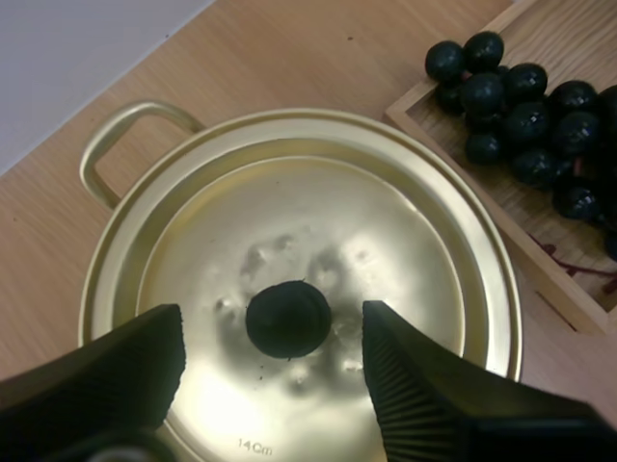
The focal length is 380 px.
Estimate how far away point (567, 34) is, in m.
0.22
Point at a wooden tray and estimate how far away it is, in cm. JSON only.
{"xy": [569, 36], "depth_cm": 22.4}
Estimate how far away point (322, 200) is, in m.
0.16
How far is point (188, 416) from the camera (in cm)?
14.5
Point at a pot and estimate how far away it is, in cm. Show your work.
Location: (329, 199)
Endpoints: (86, 280), (514, 285)
Size in the image = sqrt((514 - 86)^2 + (285 - 280)^2) = 428 px
True size ≈ 16.8 cm
Depth = focal length * true size / size in the image = 380 * 16.8 / 428 = 14.9 cm
